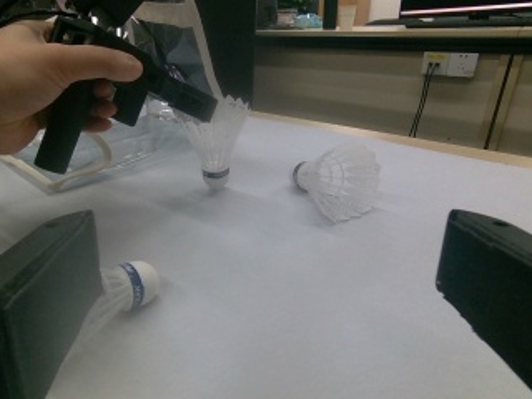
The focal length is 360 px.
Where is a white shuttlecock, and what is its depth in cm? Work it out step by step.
Pixel: (351, 187)
Opposite edges: (311, 197), (379, 167)
Size in the image = √((379 - 311)² + (197 - 167)²) = 74 px
Physical size ≈ 6.5 cm
Distance = focal length · physical size / size in the image = 360 · 6.5 / 74 = 31.6 cm
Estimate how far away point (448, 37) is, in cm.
127.9
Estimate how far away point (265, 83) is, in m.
1.878
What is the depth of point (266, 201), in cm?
31.9
